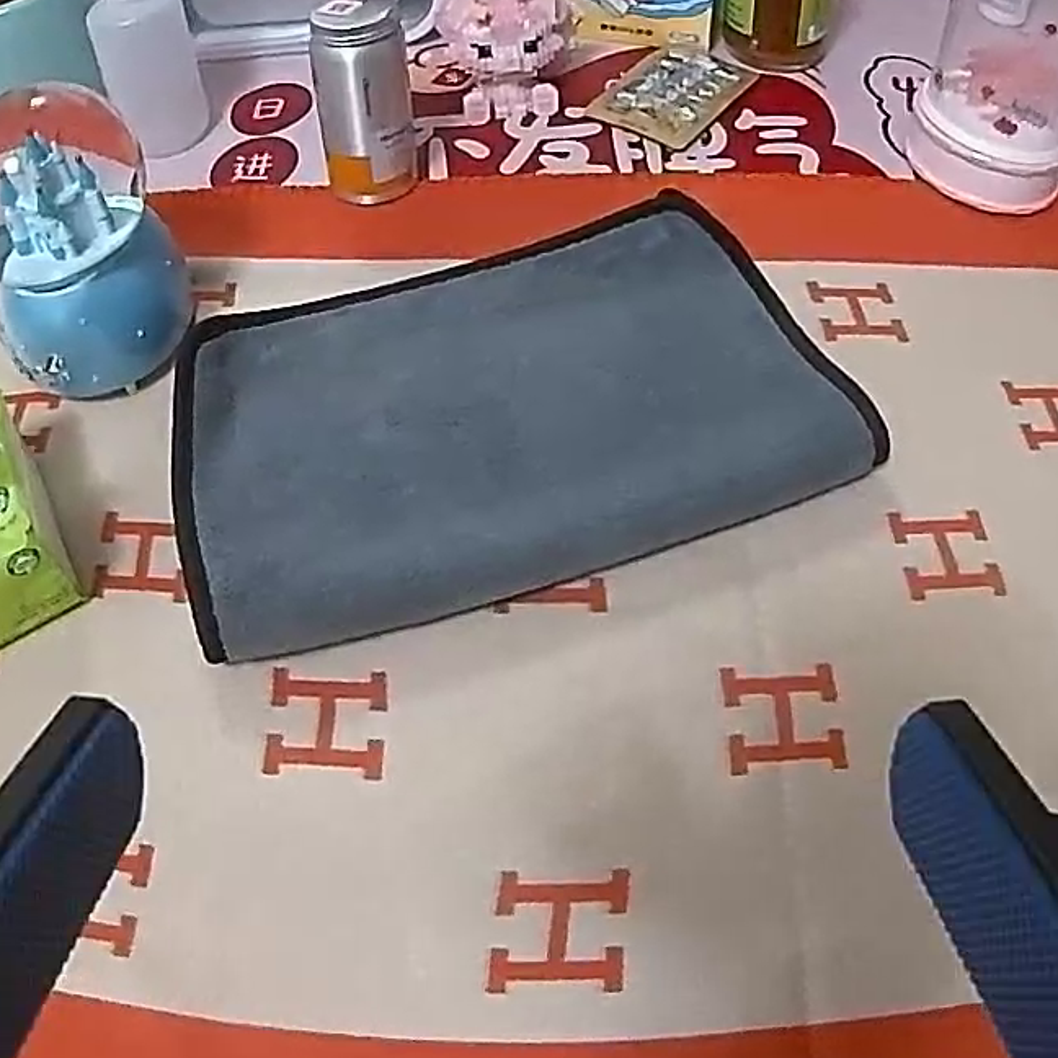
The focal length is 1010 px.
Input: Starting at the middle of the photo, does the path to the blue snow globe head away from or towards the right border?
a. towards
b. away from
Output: b. away from
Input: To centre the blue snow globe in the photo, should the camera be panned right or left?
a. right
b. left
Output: b. left
